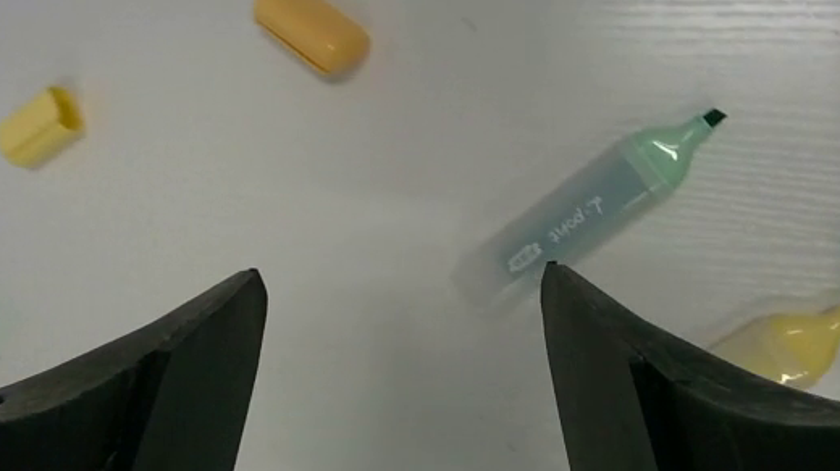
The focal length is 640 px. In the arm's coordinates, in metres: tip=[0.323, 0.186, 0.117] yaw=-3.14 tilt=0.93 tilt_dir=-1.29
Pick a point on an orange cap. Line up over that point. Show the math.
Orange cap: at (312, 25)
Where the gripper would land: (495, 252)
Offset right in the image ≈ -0.061 m
Offset up in the image ≈ 0.082 m
Image right, in the arm's axes = (cos(yaw), sin(yaw)) = (cos(-3.14), sin(-3.14)) = (-1.000, -0.002)
Image up, in the arm's axes = (-sin(yaw), cos(yaw)) = (0.002, -1.000)
Move = offset right · image right + offset up · image up = -0.061 · (-1.000, -0.002) + 0.082 · (0.002, -1.000) = (0.061, -0.082) m
New position = tip + move = (0.323, 0.186) + (0.061, -0.082) = (0.384, 0.104) m
Distance to move = √(0.061² + (-0.082)²) = 0.102 m
Lined up before the move (within 0.02 m)? 0.102 ≥ 0.02, so no
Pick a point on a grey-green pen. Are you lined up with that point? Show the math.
Grey-green pen: at (600, 205)
Where the gripper would land: (495, 252)
Offset right in the image ≈ 0.037 m
Offset up in the image ≈ 0.017 m
Image right, in the arm's axes = (cos(yaw), sin(yaw)) = (cos(-3.14), sin(-3.14)) = (-1.000, -0.002)
Image up, in the arm's axes = (-sin(yaw), cos(yaw)) = (0.002, -1.000)
Move = offset right · image right + offset up · image up = 0.037 · (-1.000, -0.002) + 0.017 · (0.002, -1.000) = (-0.037, -0.017) m
New position = tip + move = (0.323, 0.186) + (-0.037, -0.017) = (0.286, 0.169) m
Distance to move = √((-0.037)² + (-0.017)²) = 0.041 m
Lined up (within 0.02 m)? 0.041 ≥ 0.02, so no
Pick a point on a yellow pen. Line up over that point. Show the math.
Yellow pen: at (785, 344)
Where the gripper would land: (495, 252)
Offset right in the image ≈ 0.092 m
Offset up in the image ≈ -0.026 m
Image right, in the arm's axes = (cos(yaw), sin(yaw)) = (cos(-3.14), sin(-3.14)) = (-1.000, -0.002)
Image up, in the arm's axes = (-sin(yaw), cos(yaw)) = (0.002, -1.000)
Move = offset right · image right + offset up · image up = 0.092 · (-1.000, -0.002) + (-0.026) · (0.002, -1.000) = (-0.092, 0.026) m
New position = tip + move = (0.323, 0.186) + (-0.092, 0.026) = (0.231, 0.212) m
Distance to move = √((-0.092)² + 0.026²) = 0.096 m
Lined up before the move (within 0.02 m)? 0.096 ≥ 0.02, so no
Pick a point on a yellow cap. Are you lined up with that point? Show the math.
Yellow cap: at (39, 125)
Where the gripper would land: (495, 252)
Offset right in the image ≈ -0.200 m
Offset up in the image ≈ 0.054 m
Image right, in the arm's axes = (cos(yaw), sin(yaw)) = (cos(-3.14), sin(-3.14)) = (-1.000, -0.002)
Image up, in the arm's axes = (-sin(yaw), cos(yaw)) = (0.002, -1.000)
Move = offset right · image right + offset up · image up = -0.200 · (-1.000, -0.002) + 0.054 · (0.002, -1.000) = (0.200, -0.054) m
New position = tip + move = (0.323, 0.186) + (0.200, -0.054) = (0.523, 0.132) m
Distance to move = √(0.200² + (-0.054)²) = 0.207 m
Lined up (within 0.02 m)? 0.207 ≥ 0.02, so no
